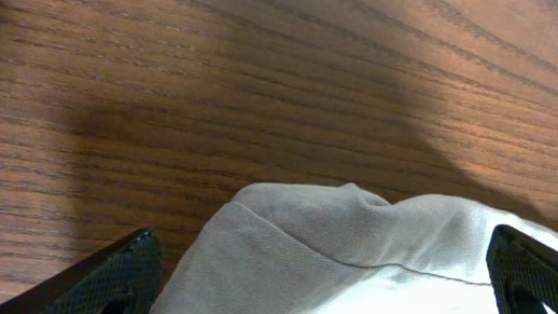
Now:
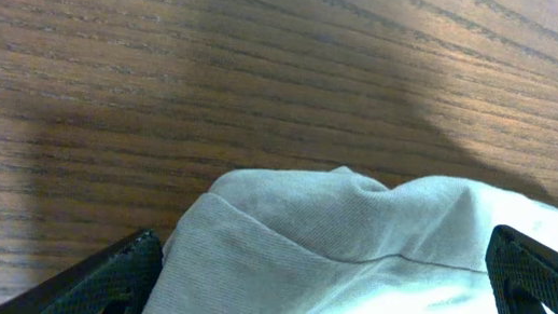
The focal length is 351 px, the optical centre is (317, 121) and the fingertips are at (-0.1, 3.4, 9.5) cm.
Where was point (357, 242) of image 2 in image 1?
[361, 248]
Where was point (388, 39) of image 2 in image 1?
[394, 68]
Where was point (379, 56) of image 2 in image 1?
[386, 83]
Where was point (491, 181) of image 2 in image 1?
[485, 201]
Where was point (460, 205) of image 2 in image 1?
[455, 221]
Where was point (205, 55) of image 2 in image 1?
[231, 81]
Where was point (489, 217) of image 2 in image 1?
[482, 233]
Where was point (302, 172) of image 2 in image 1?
[315, 186]
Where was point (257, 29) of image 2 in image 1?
[278, 58]
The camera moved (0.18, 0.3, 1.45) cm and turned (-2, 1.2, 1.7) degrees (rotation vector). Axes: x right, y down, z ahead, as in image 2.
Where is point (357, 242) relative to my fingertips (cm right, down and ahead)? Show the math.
Match in image 1: (361, 248)
Lens distortion: small
With the camera's turn undone = (361, 248) rotated by (2, -1.2, -1.7) degrees = (357, 233)
Disparity in y = 233 - 242 = -9 px, too small to triangulate
Depth by eye: about 10.8 cm
Right of the camera = (x - centre x) * depth / focal length = (357 - 317) * 10.8 / 351 = 1.2 cm
Down from the camera = (y - centre y) * depth / focal length = (242 - 121) * 10.8 / 351 = 3.7 cm
Offset = (right, down, depth) - fingertips = (1.2, 3.7, 10.8) - (-0.1, 3.4, 9.5) = (1.3, 0.3, 1.3) cm
Between the fingers? maybe
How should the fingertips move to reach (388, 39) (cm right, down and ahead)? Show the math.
Match in image 1: (394, 68)
Lens distortion: small
With the camera's turn undone = (394, 68) rotated by (2, -1.2, -1.7) degrees = (385, 53)
Disparity in y = 53 - 39 = 14 px
Pixels from centre = 53 - 121 = -68 px
Depth = (focal length * move down - pixels from centre * move ahead) / disparity = (351 * 0.3 - (-68) * 1.45) / 14 = (105.3 - (-98.6)) / 14 = 203.9 / 14 = 14.6 cm
Right of the camera = (x - centre x) * depth / focal length = (388 - 317) * 14.6 / 351 = 3.0 cm
Down from the camera = (y - centre y) * depth / focal length = (39 - 121) * 14.6 / 351 = -3.4 cm
Offset = (right, down, depth) - fingertips = (3.0, -3.4, 14.6) - (-0.1, 3.4, 9.5) = (3.1, -6.8, 5.1) cm
Between the fingers? no
